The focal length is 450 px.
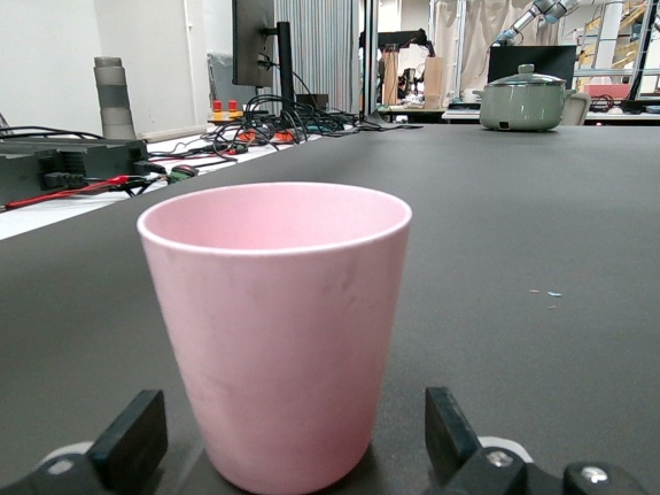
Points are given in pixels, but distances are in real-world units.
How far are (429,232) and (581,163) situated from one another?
0.500 meters

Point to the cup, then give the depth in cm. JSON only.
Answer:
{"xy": [277, 314], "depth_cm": 9.9}

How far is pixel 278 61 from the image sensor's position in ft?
4.948

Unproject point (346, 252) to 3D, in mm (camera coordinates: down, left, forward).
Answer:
(1, -3, 97)

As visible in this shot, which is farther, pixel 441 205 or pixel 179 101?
pixel 179 101

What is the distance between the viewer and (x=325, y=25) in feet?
9.117

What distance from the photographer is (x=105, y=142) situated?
2.123 ft

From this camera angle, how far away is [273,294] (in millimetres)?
96

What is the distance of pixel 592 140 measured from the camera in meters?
1.073

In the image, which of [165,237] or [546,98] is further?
[546,98]

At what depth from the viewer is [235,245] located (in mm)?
154

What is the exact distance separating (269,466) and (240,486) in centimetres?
1.6

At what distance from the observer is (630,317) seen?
23.5cm

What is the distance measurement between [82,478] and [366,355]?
73 millimetres

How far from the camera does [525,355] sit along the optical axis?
0.202 metres

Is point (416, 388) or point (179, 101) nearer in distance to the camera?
point (416, 388)

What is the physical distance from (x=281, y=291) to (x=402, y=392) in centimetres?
10.4

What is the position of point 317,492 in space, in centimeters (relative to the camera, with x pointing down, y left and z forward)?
(7.5, 0.4, 13.4)
